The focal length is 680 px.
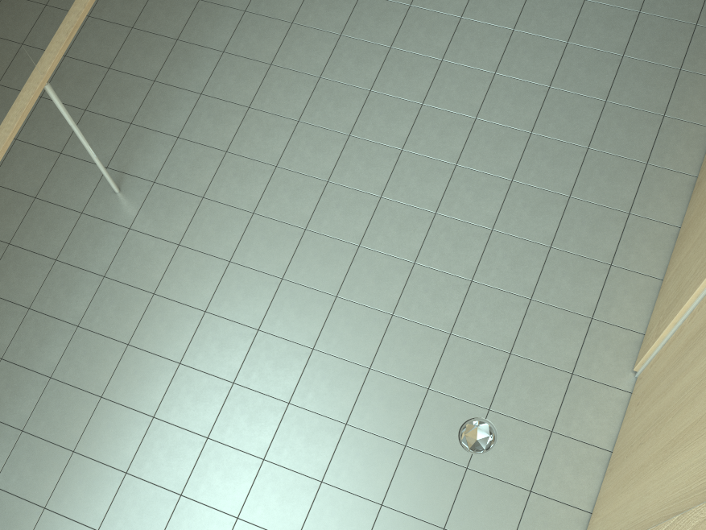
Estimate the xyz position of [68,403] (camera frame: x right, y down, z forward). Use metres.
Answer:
(-1.52, 0.72, 3.60)

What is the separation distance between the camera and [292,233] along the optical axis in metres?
3.99

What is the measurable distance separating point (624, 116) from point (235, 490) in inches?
116

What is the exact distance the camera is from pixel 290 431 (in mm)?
3404

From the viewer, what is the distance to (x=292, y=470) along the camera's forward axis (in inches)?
130

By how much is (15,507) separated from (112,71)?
274 centimetres

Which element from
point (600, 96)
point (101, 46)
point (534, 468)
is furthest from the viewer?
point (101, 46)

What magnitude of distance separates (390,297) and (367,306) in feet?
0.42

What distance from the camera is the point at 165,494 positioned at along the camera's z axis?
3.29 m

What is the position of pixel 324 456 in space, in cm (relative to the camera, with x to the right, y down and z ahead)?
(-14, 93, 332)

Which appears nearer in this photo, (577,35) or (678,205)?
(678,205)

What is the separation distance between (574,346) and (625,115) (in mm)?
1420

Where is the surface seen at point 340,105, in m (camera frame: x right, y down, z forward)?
(-0.08, -0.89, 4.40)

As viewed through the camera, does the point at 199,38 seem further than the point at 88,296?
Yes

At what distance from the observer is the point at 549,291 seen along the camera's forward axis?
12.0 feet

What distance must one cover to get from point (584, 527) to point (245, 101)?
3110 millimetres

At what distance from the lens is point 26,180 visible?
4.35 m

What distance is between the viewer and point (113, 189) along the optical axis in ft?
13.9

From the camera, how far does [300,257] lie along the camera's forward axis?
391 cm

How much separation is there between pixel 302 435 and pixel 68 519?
4.18 feet

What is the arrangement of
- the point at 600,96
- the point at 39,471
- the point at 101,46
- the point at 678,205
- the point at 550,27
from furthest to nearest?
the point at 101,46 > the point at 550,27 > the point at 600,96 > the point at 678,205 > the point at 39,471

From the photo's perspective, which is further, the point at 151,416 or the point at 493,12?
the point at 493,12

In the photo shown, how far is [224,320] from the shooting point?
12.3 ft
